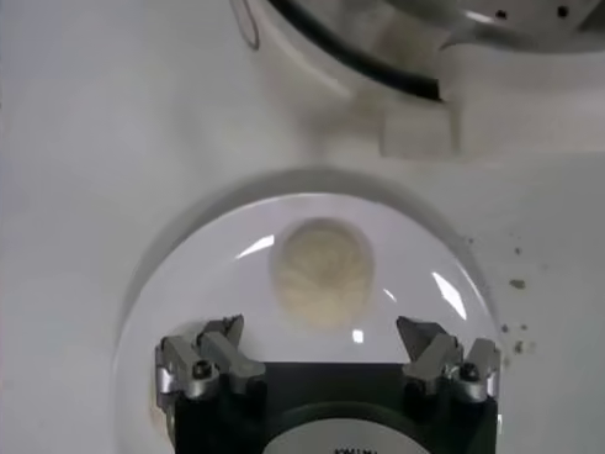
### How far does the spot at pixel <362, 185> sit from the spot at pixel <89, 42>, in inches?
10.3 in

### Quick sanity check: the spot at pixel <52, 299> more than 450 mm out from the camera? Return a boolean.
false

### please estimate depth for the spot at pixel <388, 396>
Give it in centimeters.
14.6 cm

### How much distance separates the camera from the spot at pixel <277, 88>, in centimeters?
35.0 cm

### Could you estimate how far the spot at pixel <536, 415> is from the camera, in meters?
0.359 m

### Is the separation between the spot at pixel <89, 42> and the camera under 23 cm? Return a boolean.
false

